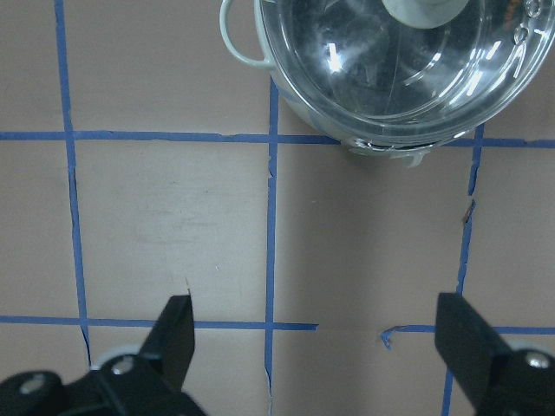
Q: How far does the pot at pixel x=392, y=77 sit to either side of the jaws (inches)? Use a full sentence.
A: The sideways correction needed to align the end effector with the pot at pixel x=392, y=77 is 4 inches right.
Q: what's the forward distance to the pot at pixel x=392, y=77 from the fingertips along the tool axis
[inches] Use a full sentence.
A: Measured along the approach axis, the fingertips are short of the pot at pixel x=392, y=77 by 11 inches.
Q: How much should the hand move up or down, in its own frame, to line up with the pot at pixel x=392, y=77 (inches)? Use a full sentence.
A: In the tool frame, the up-or-down offset from the tool line to the pot at pixel x=392, y=77 is 4 inches up.
